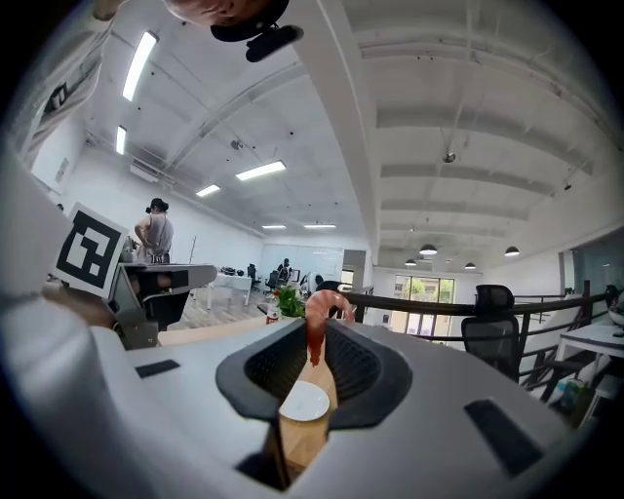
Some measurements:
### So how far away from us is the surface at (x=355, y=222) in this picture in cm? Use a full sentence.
Relative to the camera, the surface at (x=355, y=222) sits at a depth of 626 centimeters.

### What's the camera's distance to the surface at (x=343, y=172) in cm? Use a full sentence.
The surface at (x=343, y=172) has a depth from the camera of 351 centimeters.

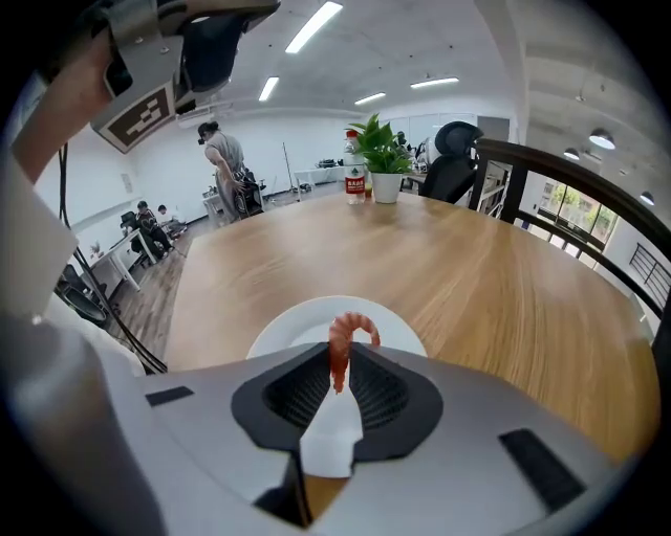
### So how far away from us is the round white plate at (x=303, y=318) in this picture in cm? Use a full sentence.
Relative to the camera, the round white plate at (x=303, y=318) sits at a depth of 17 centimeters.

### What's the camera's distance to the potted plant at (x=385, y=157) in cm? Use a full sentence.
The potted plant at (x=385, y=157) has a depth from the camera of 42 centimeters.

